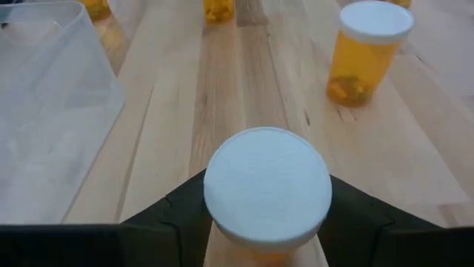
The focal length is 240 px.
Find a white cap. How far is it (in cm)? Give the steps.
Position in the image: (269, 192)
Edge pixels: (210, 160), (324, 217)
Size in the image = √((324 − 210)² + (217 − 160)²) = 127 px
Real size ≈ 4.2 cm
Depth = focal length × real size / size in the image = 240 × 4.2 / 127 = 7.9 cm
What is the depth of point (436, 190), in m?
0.149
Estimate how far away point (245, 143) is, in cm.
8.9
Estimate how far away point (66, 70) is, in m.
0.157
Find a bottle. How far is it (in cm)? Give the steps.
Position in the image: (215, 15)
Edge pixels: (204, 12), (233, 12)
Size in the image = 233 − 204 = 29 px
Real size ≈ 3.6 cm
Depth = focal length × real size / size in the image = 240 × 3.6 / 29 = 29.8 cm
